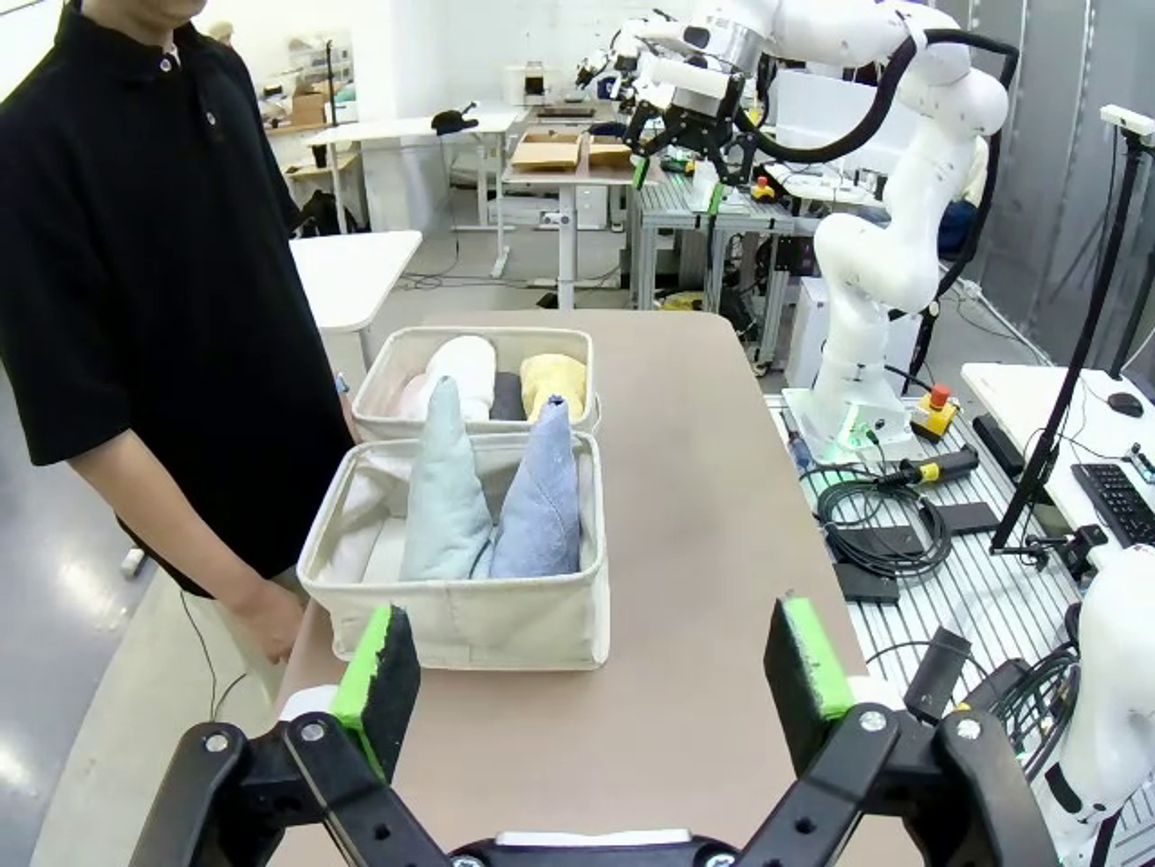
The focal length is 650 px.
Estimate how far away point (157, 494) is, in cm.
56.5
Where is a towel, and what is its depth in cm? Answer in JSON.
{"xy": [547, 374], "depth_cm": 85.9}
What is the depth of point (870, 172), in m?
2.411
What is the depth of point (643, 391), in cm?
101.7
